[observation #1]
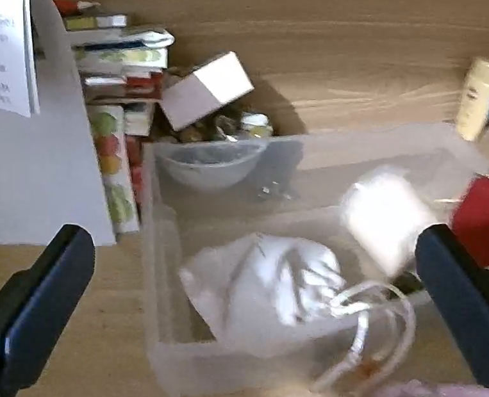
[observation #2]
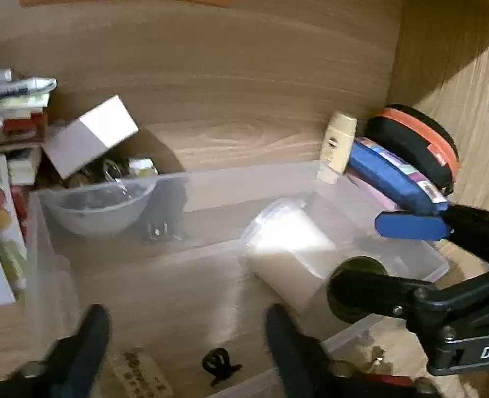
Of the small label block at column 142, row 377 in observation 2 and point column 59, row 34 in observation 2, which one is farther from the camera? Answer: point column 59, row 34 in observation 2
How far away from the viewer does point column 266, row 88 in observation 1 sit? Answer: roughly 38.0 cm
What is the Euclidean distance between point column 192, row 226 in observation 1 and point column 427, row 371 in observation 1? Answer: roughly 20.6 cm
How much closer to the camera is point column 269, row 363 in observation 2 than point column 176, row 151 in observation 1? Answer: 9.8 cm
